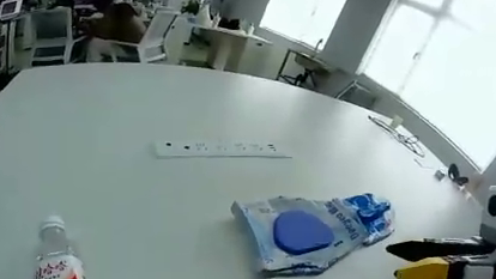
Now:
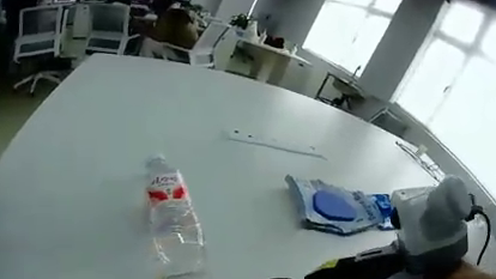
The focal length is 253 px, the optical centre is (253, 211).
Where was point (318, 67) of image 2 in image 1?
[277, 45]
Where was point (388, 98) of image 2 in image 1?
[355, 70]
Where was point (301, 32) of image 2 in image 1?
[257, 11]
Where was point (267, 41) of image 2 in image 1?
[221, 24]
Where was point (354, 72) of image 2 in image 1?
[315, 46]
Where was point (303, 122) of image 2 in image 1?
[259, 112]
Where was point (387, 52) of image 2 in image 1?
[349, 22]
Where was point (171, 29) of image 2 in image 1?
[116, 25]
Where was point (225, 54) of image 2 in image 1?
[178, 43]
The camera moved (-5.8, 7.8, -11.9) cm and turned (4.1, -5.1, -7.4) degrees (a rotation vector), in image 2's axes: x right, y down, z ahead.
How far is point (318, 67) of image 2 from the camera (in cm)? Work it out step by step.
Match in image 1: (277, 45)
Lens distortion: too large to triangulate
Estimated depth ~ 359.5 cm
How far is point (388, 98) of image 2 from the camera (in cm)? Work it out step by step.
Match in image 1: (355, 70)
Lens distortion: too large to triangulate
Estimated depth ~ 252.2 cm
